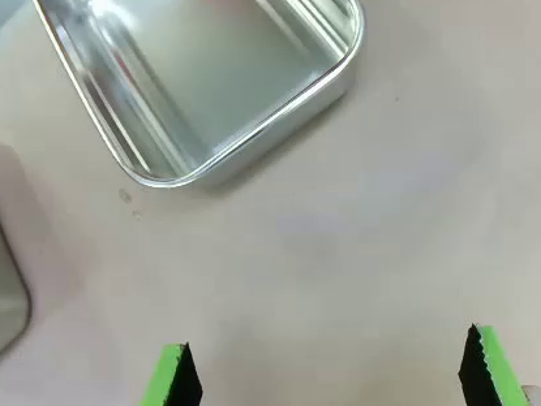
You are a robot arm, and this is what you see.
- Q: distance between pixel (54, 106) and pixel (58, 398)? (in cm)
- 18.8 centimetres
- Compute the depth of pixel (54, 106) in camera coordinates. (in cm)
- 28.5 centimetres
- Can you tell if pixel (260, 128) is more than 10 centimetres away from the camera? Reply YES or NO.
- YES
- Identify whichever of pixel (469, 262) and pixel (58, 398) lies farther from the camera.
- Pixel (58, 398)
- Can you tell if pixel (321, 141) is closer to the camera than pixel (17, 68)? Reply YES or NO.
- YES
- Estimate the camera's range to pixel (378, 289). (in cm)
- 22.8 centimetres
